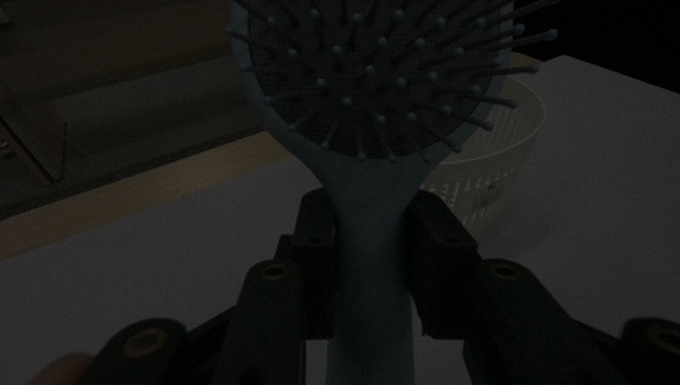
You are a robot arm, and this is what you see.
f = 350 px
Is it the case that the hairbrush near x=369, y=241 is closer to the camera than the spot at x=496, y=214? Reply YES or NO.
YES

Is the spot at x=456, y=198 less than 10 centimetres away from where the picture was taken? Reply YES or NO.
NO

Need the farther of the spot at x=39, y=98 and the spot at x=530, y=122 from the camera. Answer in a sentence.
Ranking the spot at x=39, y=98 and the spot at x=530, y=122 by depth, the farther comes out as the spot at x=39, y=98.

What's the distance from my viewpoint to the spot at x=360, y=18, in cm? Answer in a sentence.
Looking through the camera, the spot at x=360, y=18 is about 7.1 centimetres away.

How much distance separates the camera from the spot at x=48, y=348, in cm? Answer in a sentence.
The spot at x=48, y=348 sits 25.1 centimetres from the camera.

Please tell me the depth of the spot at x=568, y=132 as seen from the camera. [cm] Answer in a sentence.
The scene depth at the spot at x=568, y=132 is 40.6 centimetres.

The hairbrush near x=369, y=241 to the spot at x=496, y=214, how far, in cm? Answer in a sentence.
In the real scene, the hairbrush near x=369, y=241 and the spot at x=496, y=214 are separated by 23.4 centimetres, point to point.

